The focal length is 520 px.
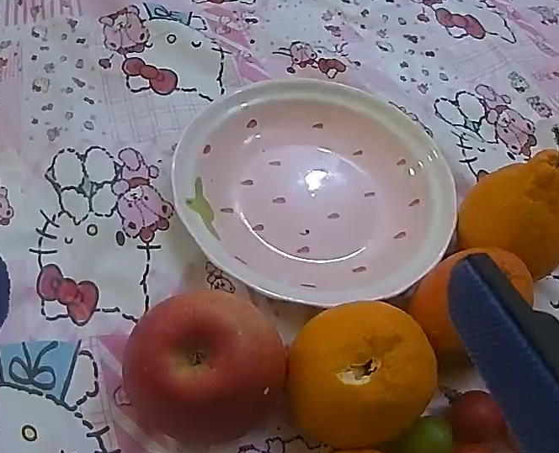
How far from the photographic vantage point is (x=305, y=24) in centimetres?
49.5

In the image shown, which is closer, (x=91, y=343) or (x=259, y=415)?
(x=259, y=415)

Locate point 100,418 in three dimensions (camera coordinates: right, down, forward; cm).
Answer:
(-9.2, 10.9, 25.9)

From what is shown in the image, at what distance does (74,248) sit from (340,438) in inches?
7.87

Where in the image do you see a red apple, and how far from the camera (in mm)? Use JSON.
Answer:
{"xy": [201, 365], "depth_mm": 232}

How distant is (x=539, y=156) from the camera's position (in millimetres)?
305

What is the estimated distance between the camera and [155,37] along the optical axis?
0.45m

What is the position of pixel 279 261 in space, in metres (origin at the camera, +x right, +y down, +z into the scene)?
(0.000, 0.023, 0.341)

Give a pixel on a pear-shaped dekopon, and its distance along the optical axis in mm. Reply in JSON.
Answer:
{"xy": [523, 210], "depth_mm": 301}

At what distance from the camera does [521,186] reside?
30.4cm

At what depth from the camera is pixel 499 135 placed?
16.99 inches

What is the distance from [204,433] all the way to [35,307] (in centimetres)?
13.2

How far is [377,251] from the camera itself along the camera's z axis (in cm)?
35.5

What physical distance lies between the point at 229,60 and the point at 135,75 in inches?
3.30

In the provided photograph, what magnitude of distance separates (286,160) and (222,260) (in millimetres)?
118

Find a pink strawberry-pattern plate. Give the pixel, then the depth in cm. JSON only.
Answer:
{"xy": [311, 194], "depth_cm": 38.0}

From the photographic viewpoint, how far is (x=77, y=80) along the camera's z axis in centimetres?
40.6

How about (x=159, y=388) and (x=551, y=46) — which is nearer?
(x=159, y=388)

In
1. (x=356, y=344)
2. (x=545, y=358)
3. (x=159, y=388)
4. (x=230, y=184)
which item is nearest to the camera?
(x=545, y=358)

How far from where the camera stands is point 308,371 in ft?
0.83
